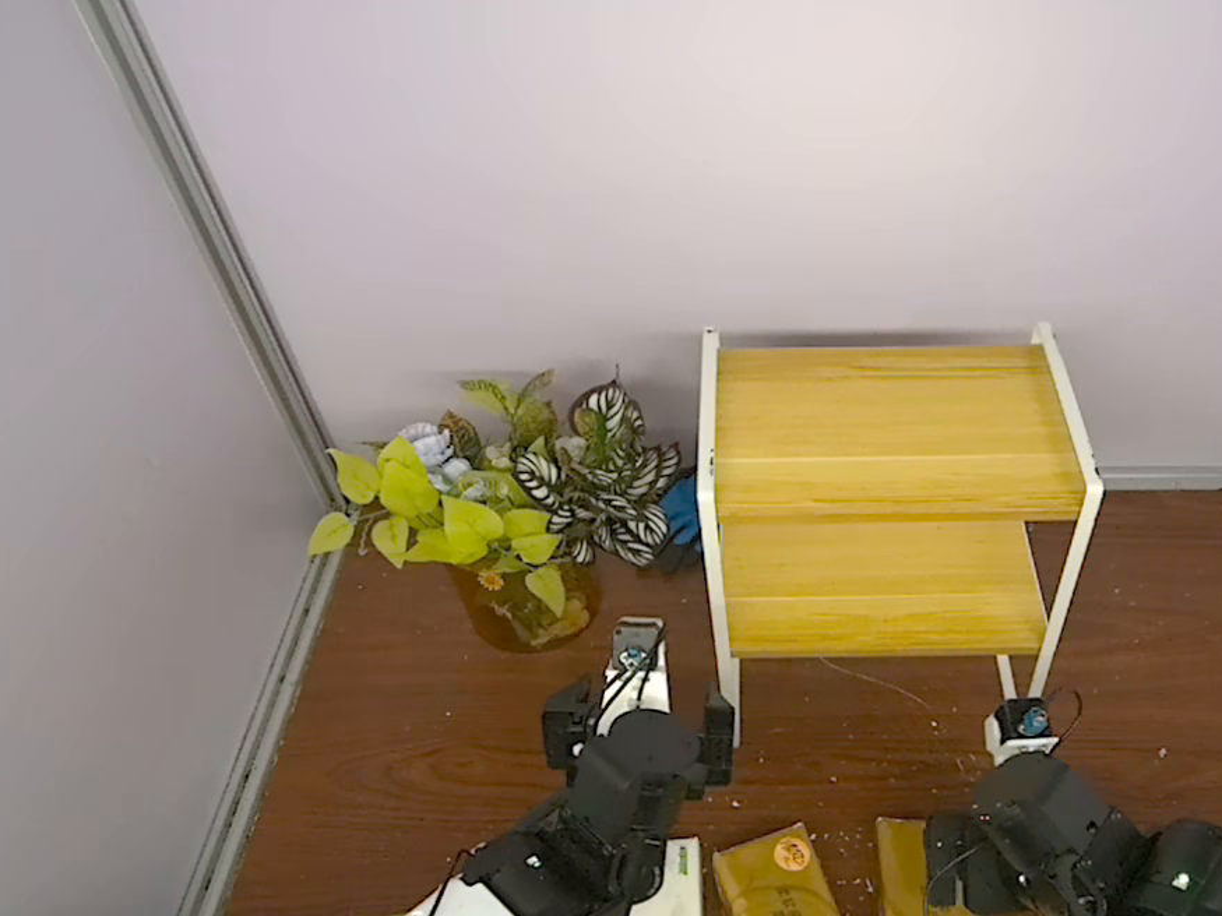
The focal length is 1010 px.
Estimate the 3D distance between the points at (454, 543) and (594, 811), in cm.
38.0
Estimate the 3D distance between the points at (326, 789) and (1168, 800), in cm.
81.5
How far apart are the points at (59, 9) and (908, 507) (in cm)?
79.0
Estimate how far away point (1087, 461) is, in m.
0.75
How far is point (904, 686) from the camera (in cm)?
104.6
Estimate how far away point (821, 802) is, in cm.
96.4
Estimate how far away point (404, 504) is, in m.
0.92
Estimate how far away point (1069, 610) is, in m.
0.84
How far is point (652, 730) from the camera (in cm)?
62.7
